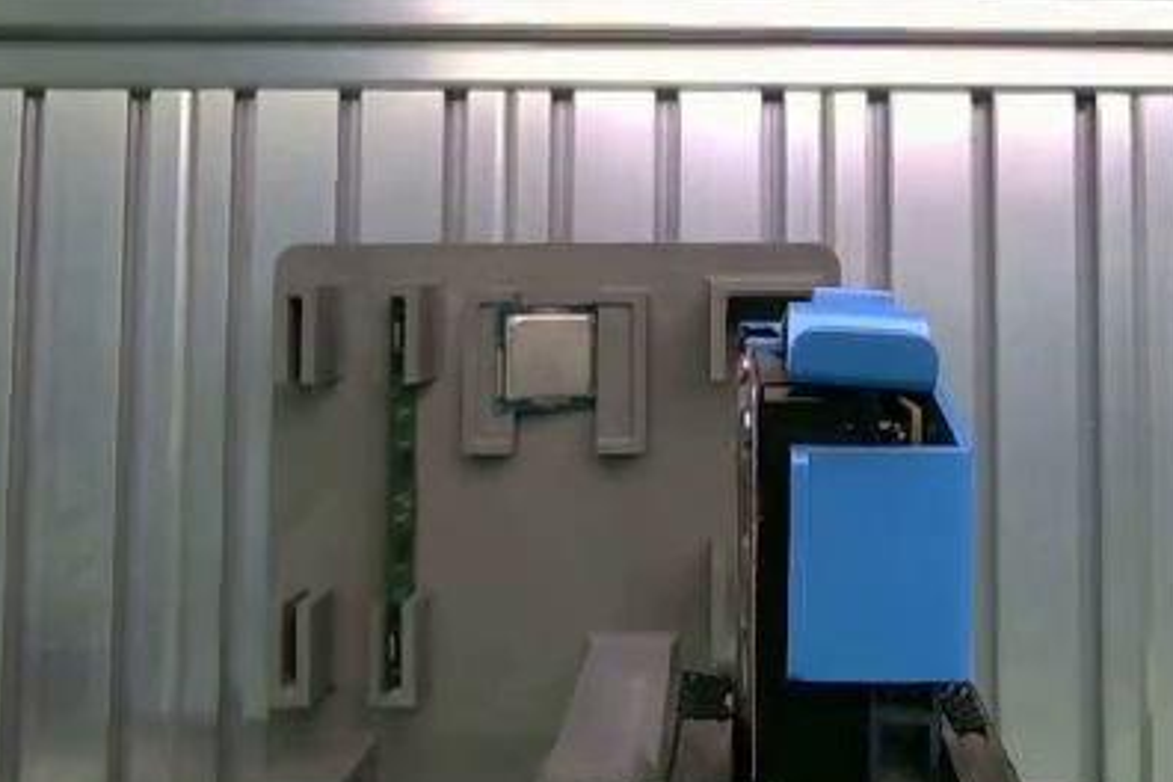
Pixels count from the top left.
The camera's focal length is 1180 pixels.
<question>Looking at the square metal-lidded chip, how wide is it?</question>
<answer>31 mm</answer>
